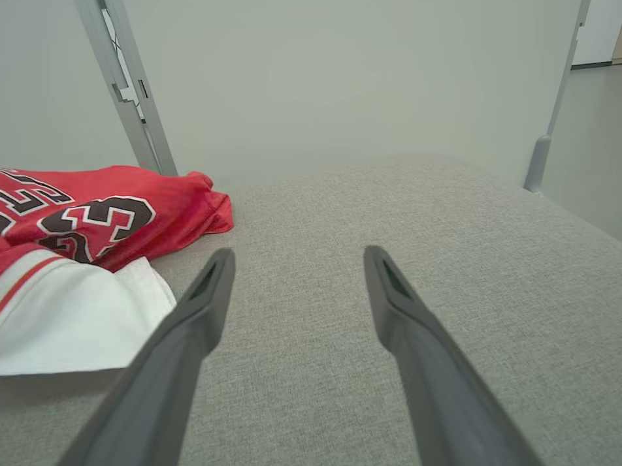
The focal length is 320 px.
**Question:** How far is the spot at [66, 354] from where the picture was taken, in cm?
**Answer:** Around 19.2cm.

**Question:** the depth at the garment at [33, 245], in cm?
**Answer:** Approximately 20.6cm.

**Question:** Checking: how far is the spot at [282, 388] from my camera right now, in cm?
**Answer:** Maybe 20.3cm.

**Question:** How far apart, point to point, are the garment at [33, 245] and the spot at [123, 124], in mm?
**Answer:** Roughly 553mm in a straight line.

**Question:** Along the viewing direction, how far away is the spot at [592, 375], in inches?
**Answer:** The depth is 8.0in.

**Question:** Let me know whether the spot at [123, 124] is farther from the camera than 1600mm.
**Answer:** No.

